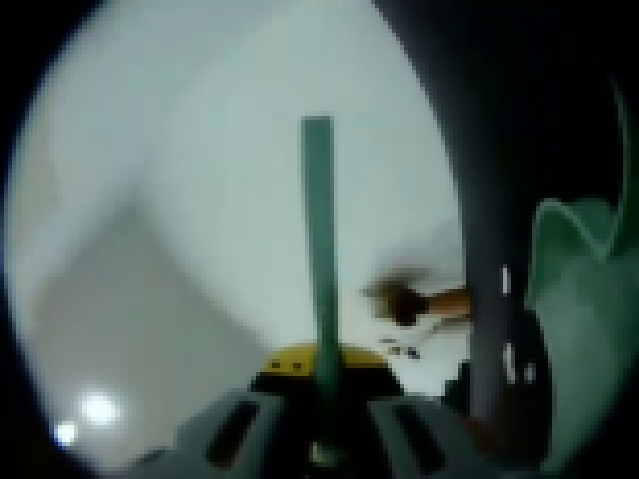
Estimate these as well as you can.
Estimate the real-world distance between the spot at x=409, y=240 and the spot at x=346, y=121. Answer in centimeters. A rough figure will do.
~39 centimetres
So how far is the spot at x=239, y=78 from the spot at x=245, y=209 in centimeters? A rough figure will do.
~45 centimetres
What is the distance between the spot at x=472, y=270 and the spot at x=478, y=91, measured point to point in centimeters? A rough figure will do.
~43 centimetres
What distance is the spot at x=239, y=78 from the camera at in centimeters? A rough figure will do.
~41 centimetres
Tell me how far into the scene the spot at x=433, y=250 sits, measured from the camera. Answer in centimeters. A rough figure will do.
~60 centimetres
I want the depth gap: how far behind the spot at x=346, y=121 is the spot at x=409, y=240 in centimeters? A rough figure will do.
~16 centimetres
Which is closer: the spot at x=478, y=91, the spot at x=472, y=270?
the spot at x=478, y=91
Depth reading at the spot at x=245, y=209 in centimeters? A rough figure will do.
~70 centimetres
